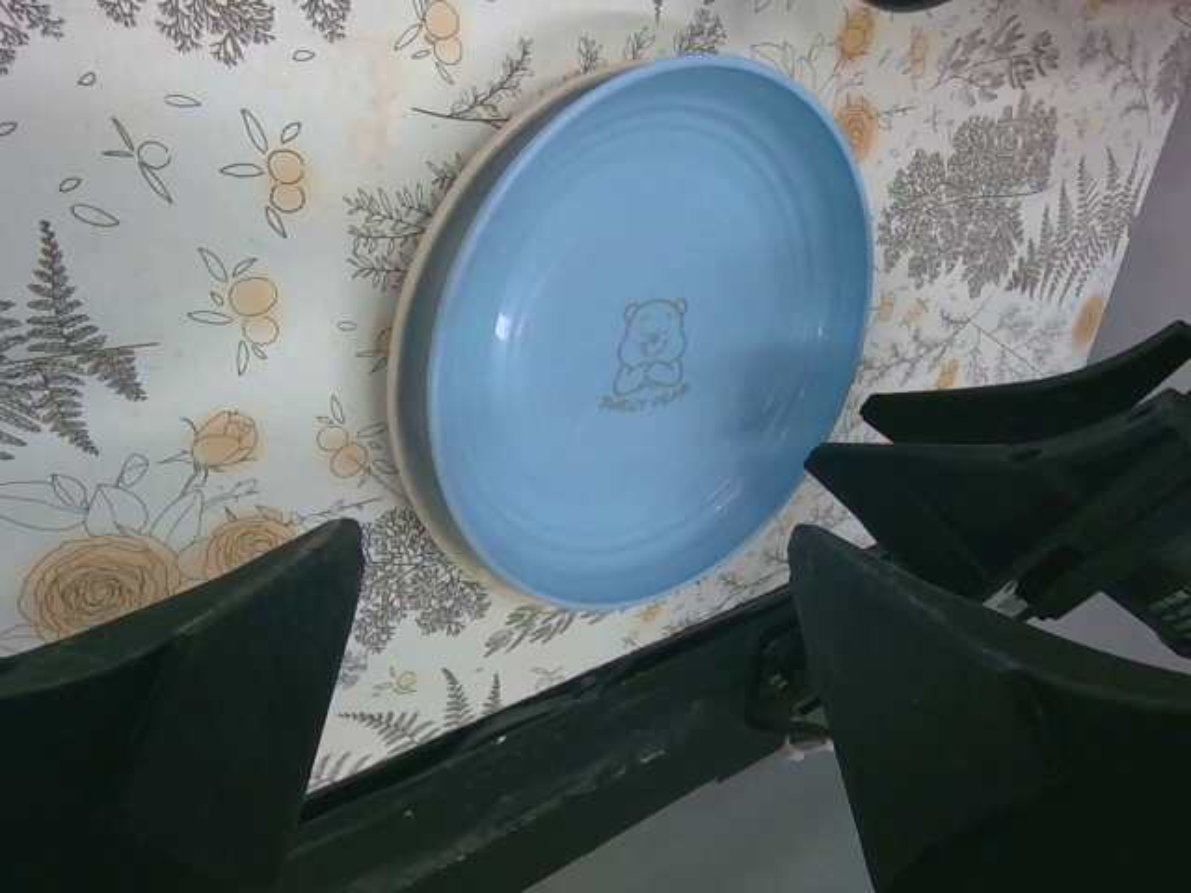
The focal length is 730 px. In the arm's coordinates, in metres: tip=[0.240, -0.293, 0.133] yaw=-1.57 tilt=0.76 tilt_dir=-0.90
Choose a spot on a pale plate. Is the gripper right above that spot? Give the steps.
Pale plate: at (414, 373)
Going straight down, the gripper lands at: (364, 386)
Error right in the picture ~ 0.008 m
Error up in the picture ~ 0.009 m
Picture right, in the arm's axes = (cos(yaw), sin(yaw)) = (cos(-1.57), sin(-1.57)) = (0.001, -1.000)
Picture up, in the arm's axes = (-sin(yaw), cos(yaw)) = (1.000, 0.001)
Move = error right * picture right + error up * picture up = 0.008 * (0.001, -1.000) + 0.009 * (1.000, 0.001) = (0.009, -0.008) m
New position = tip + move = (0.240, -0.293) + (0.009, -0.008) = (0.249, -0.301) m
Distance to move = sqrt(0.009**2 + (-0.008)**2) = 0.012 m
Lined up (within 0.02 m)? 0.012 < 0.02, so yes
